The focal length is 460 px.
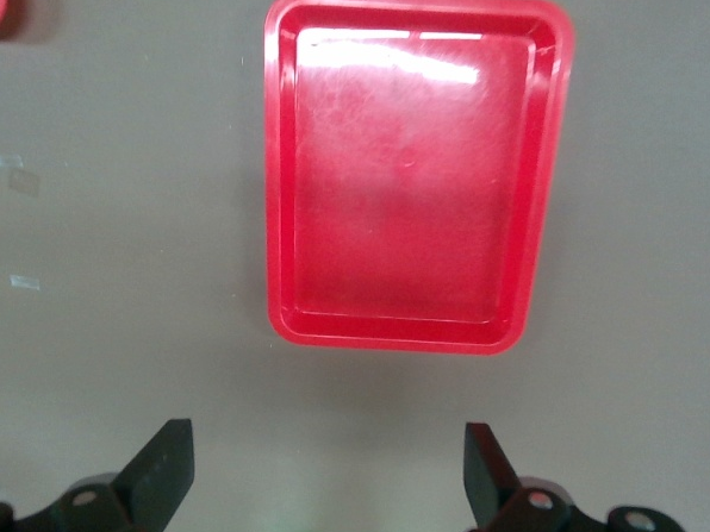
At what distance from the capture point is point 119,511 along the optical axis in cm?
10.7

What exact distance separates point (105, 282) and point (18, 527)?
0.45 metres

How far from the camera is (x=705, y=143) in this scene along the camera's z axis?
0.43m

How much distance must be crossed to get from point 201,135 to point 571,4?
1.191 ft

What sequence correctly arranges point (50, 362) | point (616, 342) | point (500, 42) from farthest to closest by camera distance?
point (50, 362) > point (616, 342) > point (500, 42)

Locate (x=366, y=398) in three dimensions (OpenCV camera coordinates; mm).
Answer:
(13, 155, 539)

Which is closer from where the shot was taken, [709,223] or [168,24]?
[168,24]

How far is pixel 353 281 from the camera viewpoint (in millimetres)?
493

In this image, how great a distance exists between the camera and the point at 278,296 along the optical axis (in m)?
0.47

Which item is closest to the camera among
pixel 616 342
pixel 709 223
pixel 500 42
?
pixel 500 42

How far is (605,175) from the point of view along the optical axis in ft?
1.47

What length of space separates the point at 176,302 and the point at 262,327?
0.10 meters

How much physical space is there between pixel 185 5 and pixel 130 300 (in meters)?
0.31

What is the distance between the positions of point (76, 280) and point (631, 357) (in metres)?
0.62

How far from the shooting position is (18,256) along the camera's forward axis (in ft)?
1.65

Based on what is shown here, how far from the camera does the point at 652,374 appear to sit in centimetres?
51.4

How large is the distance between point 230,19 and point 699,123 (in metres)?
0.45

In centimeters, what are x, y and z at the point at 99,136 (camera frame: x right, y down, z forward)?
(-25.4, -12.9, 46.0)

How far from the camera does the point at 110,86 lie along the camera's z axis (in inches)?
17.49

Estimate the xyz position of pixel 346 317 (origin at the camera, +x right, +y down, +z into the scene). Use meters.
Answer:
(-0.010, 0.056, 0.505)

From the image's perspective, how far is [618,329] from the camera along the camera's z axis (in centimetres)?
49.9

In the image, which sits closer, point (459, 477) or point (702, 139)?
point (702, 139)

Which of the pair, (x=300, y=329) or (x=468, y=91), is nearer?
(x=468, y=91)
